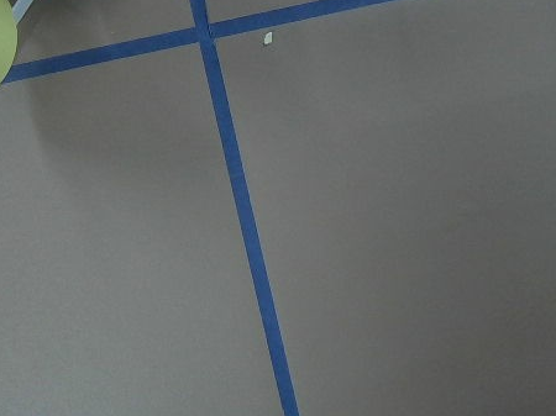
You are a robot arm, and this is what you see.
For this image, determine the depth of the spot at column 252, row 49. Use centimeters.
36.4 centimeters.
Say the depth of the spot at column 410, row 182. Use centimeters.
37.8 centimeters.
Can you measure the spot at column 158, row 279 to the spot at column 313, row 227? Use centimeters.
10.5 centimeters.
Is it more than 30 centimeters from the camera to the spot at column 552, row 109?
Yes.
